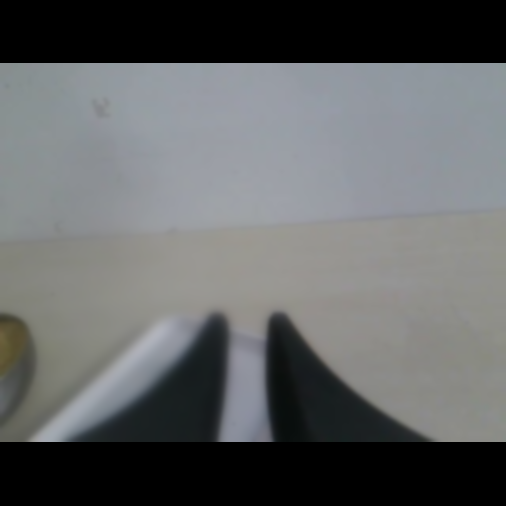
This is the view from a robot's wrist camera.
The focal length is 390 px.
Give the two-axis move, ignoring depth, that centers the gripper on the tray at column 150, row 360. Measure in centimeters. 10.8 to the left, then 20.8 down
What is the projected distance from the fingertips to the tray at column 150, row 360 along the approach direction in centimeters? 25.7
